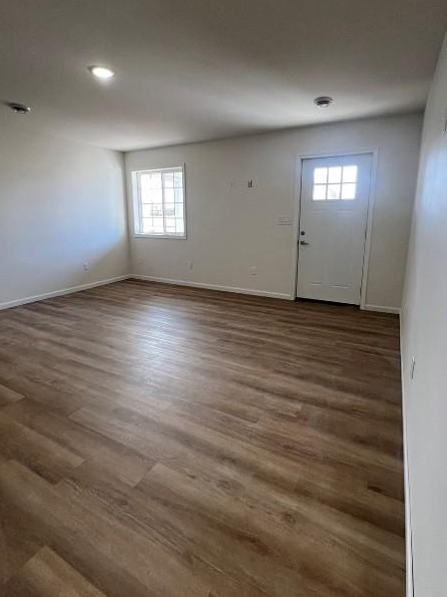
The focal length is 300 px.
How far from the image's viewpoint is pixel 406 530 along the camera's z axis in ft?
4.37

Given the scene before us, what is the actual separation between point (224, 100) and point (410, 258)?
2.44 meters

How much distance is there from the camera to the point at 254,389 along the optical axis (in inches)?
91.4

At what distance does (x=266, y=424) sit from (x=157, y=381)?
36.6 inches

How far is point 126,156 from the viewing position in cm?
556

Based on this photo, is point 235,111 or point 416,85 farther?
point 235,111

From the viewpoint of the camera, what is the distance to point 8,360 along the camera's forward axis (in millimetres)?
2796

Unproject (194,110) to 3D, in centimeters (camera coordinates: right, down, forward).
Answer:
(-32, -213, 323)

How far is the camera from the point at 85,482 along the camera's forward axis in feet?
5.20

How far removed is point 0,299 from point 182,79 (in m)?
3.77

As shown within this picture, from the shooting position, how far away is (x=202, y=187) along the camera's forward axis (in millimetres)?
4901

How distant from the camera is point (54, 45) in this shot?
1984mm

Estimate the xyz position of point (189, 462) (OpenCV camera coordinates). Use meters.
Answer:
(-0.18, 0.86, 1.68)

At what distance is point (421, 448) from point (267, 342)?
6.38 ft

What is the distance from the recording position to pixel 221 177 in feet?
15.4

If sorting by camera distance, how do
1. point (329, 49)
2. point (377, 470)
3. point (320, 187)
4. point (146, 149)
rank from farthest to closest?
point (146, 149)
point (320, 187)
point (329, 49)
point (377, 470)

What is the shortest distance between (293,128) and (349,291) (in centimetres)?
239

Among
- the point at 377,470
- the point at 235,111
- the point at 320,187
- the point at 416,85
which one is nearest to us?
the point at 377,470

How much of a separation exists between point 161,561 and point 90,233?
5018mm

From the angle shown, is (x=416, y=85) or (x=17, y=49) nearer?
(x=17, y=49)

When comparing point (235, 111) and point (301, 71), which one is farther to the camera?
point (235, 111)

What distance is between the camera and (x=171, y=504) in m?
1.46

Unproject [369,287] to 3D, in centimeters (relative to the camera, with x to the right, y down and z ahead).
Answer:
(196, -17, 403)
